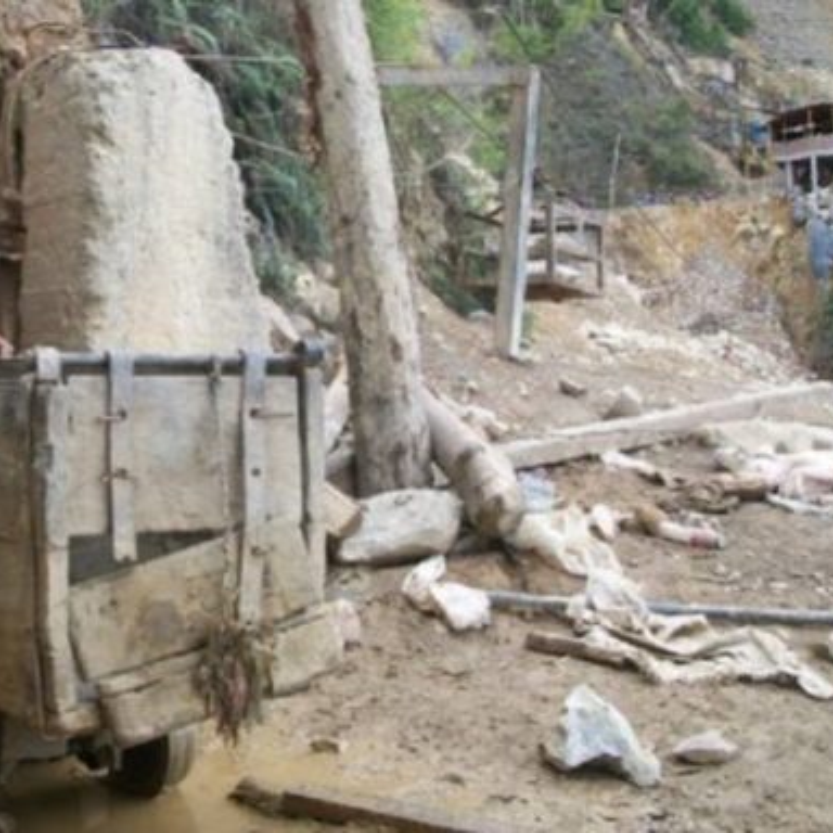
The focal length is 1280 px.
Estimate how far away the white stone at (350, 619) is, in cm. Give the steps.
Opposite edges: (342, 598), (357, 645)
Real span ≈ 21.5 cm
Apparent span = √((357 − 342)² + (645 − 598)²) = 49 px
Depth = focal length × real span ÷ apparent span = 1280 × 21.5 ÷ 49 = 561.6 cm
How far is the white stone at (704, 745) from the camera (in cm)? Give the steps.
Opposite edges: (669, 752), (739, 749)
Real span ≈ 23.8 cm
Apparent span = √((739 − 669)² + (752 − 749)²) = 70 px
Depth = focal length × real span ÷ apparent span = 1280 × 23.8 ÷ 70 = 435.2 cm
